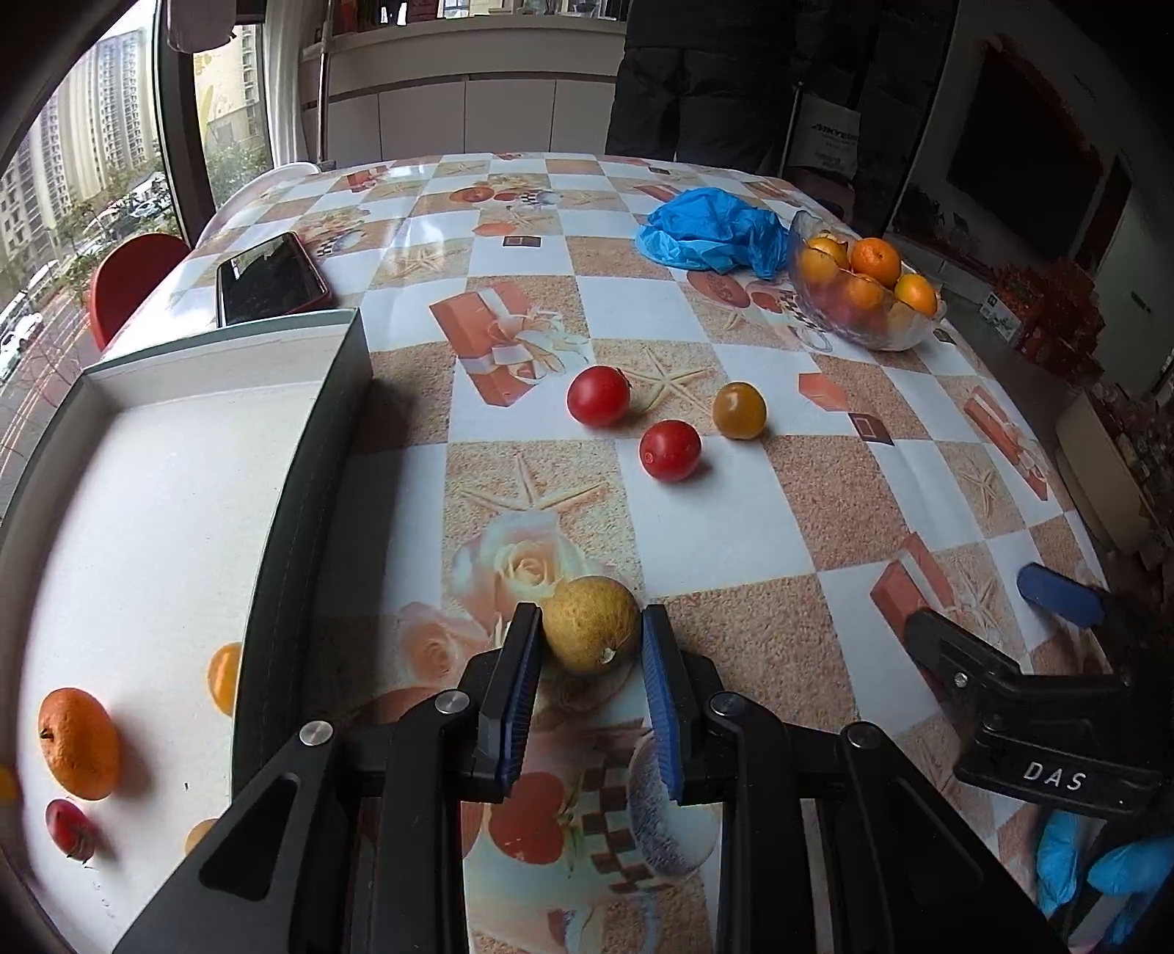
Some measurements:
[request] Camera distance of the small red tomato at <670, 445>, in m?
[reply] 0.154 m from the camera.
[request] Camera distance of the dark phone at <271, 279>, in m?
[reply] 0.220 m from the camera.
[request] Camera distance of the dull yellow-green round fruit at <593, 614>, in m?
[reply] 0.109 m from the camera.
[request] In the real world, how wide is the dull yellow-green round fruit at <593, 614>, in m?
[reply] About 0.025 m across.
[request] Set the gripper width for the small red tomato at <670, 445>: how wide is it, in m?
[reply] That'd be about 0.022 m.
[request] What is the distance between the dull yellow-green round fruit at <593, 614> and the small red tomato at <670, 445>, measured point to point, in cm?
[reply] Best guess: 7.0 cm.
